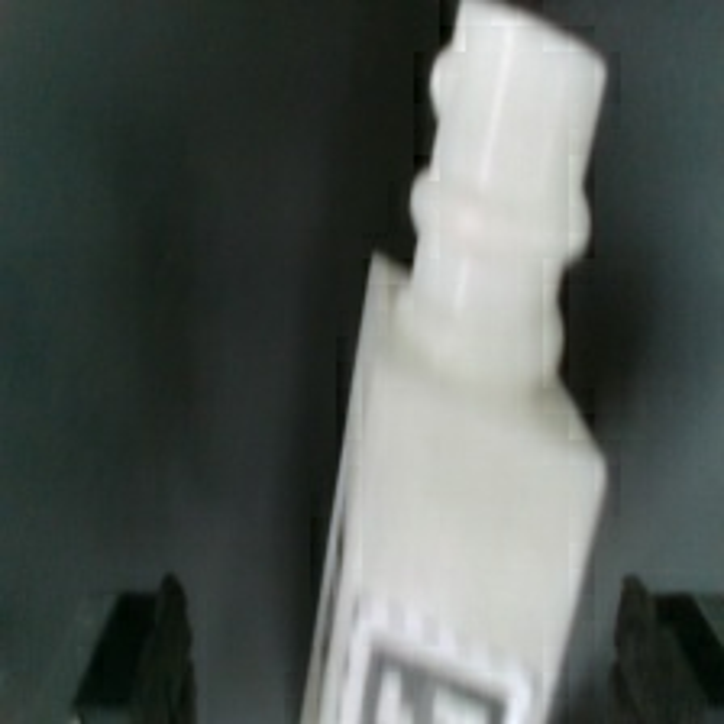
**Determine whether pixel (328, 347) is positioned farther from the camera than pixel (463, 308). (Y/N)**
Y.

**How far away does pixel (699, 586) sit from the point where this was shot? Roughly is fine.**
10 cm.

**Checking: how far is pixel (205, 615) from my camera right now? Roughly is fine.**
10 cm.

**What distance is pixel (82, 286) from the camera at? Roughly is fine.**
9 cm.

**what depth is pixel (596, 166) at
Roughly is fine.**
9 cm.

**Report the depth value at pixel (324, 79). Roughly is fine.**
8 cm.

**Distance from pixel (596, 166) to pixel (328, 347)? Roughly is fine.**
5 cm.

